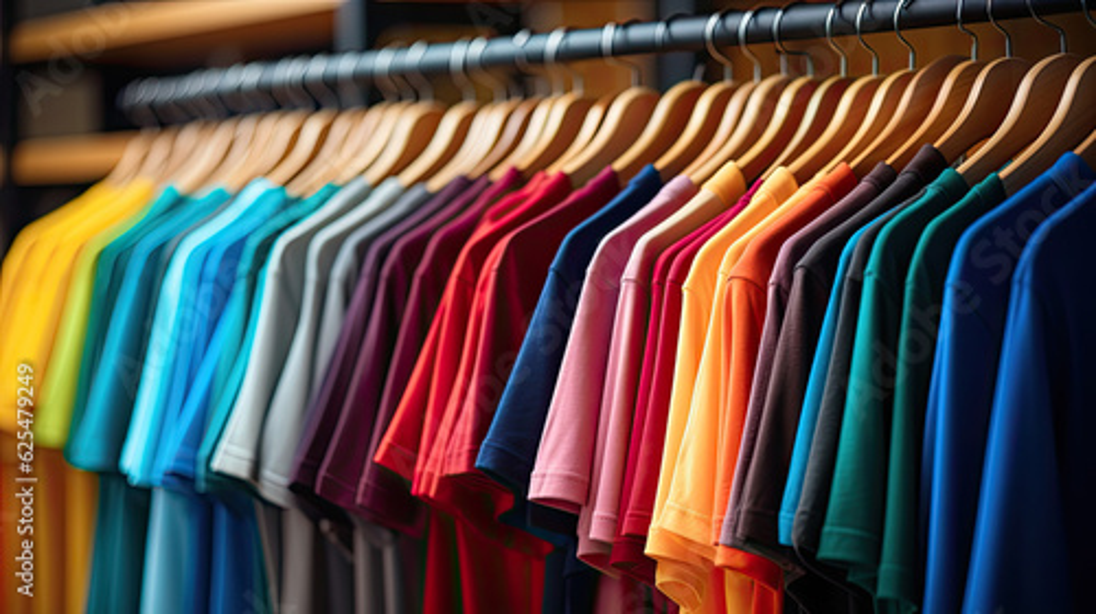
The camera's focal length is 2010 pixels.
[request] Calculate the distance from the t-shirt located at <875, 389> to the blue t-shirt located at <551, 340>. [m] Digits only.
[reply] 0.30
